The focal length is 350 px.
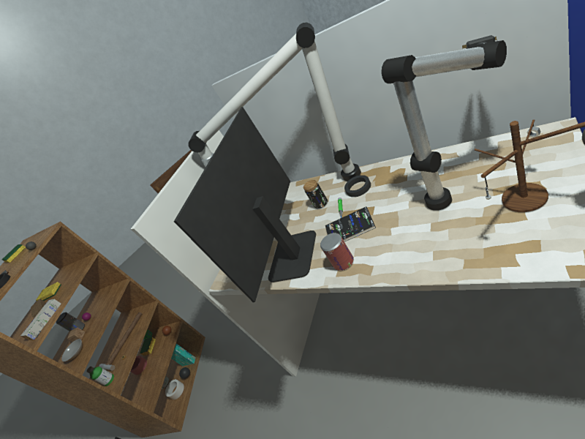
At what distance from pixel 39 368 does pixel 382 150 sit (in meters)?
1.79

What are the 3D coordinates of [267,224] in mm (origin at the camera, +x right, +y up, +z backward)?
(-85, -18, -1173)

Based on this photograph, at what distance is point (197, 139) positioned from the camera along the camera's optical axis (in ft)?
4.45

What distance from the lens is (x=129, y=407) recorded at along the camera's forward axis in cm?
176.9

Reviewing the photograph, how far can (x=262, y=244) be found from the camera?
3.726 ft

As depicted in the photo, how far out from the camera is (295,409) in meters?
1.74

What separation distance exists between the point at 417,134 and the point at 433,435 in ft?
3.89

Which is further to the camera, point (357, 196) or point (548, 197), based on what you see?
point (357, 196)

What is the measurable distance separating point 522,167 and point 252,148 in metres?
0.81

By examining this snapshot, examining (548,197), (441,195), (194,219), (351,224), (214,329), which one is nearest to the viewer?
(194,219)

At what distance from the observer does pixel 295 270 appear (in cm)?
123.5

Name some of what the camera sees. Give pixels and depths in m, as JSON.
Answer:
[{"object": "monitor", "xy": [243, 213], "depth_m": 1.086}, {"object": "can", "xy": [336, 252], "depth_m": 1.083}, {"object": "jar", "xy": [315, 194], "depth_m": 1.386}]

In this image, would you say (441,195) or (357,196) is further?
(357,196)

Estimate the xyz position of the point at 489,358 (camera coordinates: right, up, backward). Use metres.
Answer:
(0.835, -0.587, -1.477)

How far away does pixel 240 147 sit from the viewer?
3.802 feet

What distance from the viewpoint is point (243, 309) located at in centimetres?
159.2

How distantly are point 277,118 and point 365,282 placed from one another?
921 millimetres

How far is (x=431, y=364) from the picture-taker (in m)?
1.57
